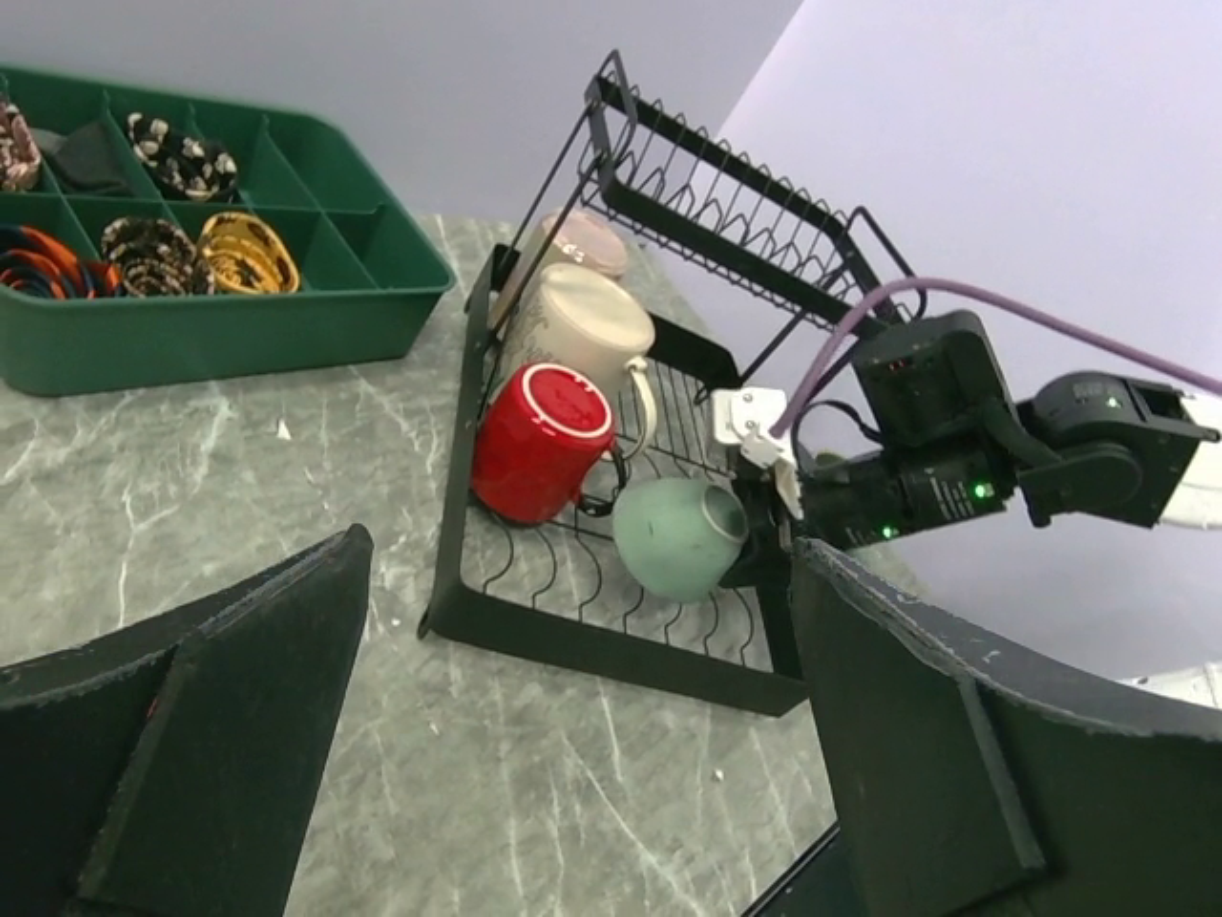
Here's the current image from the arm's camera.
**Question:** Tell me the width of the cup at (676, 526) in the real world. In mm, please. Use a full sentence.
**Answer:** In reality, the cup at (676, 526) is 87 millimeters wide.

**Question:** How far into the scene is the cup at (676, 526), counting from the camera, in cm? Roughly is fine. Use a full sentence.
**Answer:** The distance from the camera to the cup at (676, 526) is 49 centimeters.

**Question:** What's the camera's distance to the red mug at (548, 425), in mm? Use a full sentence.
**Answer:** The estimated depth of the red mug at (548, 425) from the camera is 494 millimeters.

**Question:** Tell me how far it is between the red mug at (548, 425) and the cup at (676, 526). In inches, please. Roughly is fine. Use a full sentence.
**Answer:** Measured in 3D, the distance from the red mug at (548, 425) to the cup at (676, 526) is 4 inches.

